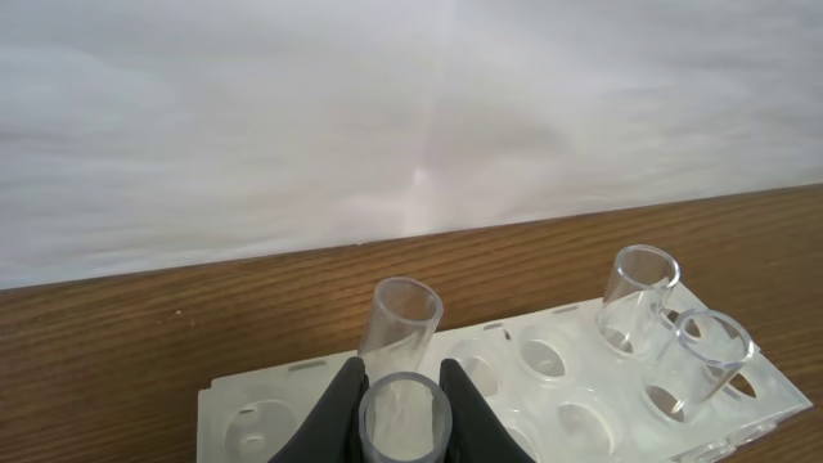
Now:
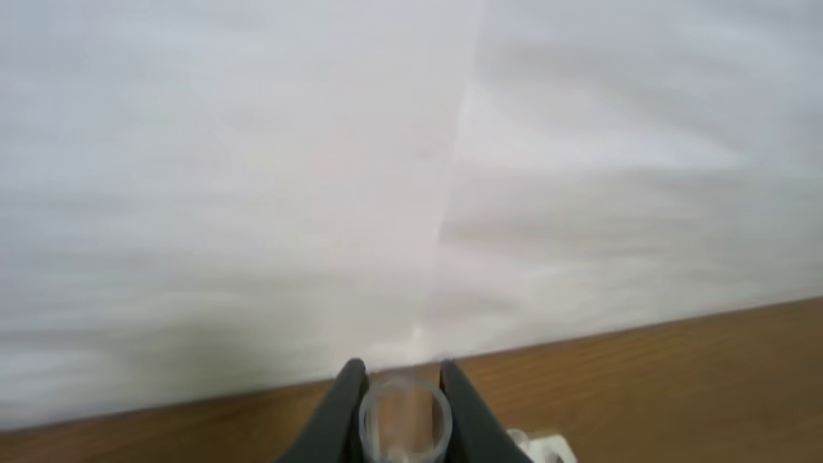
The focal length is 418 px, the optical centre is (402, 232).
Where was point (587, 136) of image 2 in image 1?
out of view
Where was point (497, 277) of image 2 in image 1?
[532, 94]
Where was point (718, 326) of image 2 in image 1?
[789, 202]
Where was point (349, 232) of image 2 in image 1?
out of view
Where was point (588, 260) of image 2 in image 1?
[657, 80]
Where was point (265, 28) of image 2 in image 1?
out of view
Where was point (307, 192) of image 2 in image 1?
out of view
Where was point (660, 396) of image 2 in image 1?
[743, 275]
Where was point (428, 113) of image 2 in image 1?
out of view
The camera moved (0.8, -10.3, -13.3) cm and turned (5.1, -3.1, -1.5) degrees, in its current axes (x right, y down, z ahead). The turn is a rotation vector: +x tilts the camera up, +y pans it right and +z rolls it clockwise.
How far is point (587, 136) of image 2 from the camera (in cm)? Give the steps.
Match in image 1: out of view, so can't triangulate
Depth by eye ≈ 32.8 cm
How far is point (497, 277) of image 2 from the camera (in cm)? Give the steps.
Match in image 1: (532, 94)
Lens distortion: small
With the camera's turn undone = (532, 94) rotated by (-5.1, 3.1, 1.5) degrees = (557, 136)
Disparity in y = 136 - 277 = -141 px
Pixels from centre = 136 - 232 = -96 px
Depth = (focal length * move down - pixels from centre * move ahead) / disparity = (418 * (-10.3) - (-96) * (-13.3)) / (-141) = (-4305.4 - 1276.8) / (-141) = -5582.2 / (-141) = 39.6 cm
